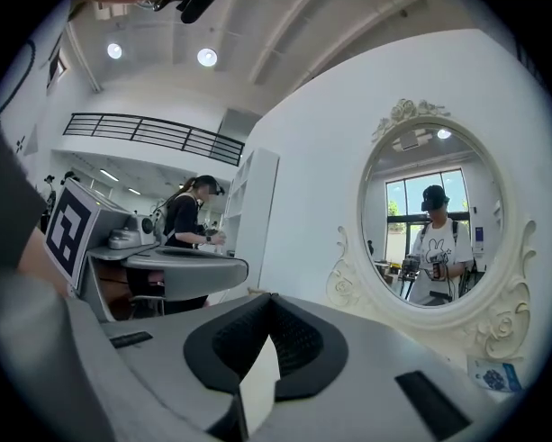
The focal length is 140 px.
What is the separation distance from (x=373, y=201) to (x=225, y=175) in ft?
11.409

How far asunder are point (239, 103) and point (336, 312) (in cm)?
527.4

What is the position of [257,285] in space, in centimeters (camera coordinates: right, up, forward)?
(-15.5, -56.3, 110.0)

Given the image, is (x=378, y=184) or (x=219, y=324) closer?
(x=219, y=324)

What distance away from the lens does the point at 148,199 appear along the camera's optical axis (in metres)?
3.662

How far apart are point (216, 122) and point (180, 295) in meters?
4.611

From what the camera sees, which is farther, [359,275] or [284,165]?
[284,165]

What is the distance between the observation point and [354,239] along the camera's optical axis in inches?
17.15

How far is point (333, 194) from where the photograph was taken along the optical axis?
0.602m

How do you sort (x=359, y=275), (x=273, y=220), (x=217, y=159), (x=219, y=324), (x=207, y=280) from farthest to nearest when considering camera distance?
(x=217, y=159) > (x=273, y=220) > (x=359, y=275) > (x=207, y=280) > (x=219, y=324)

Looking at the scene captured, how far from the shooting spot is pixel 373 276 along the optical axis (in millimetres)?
349

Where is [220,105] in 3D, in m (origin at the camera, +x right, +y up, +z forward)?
(-1.694, 3.551, 3.246)

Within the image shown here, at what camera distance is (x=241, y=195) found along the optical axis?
1.306 m

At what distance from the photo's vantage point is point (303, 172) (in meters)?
0.865

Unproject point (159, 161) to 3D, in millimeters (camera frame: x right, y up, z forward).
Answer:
(-2766, 1434, 2486)

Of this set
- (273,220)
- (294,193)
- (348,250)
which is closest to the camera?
(348,250)

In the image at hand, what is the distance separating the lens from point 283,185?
1074 mm

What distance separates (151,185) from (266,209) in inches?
193.31

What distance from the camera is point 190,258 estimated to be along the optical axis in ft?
0.330

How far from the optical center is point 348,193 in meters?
0.501

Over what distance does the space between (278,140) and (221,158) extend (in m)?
2.652

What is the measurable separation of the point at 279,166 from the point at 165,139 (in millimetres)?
3464

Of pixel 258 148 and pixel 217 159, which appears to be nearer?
pixel 258 148
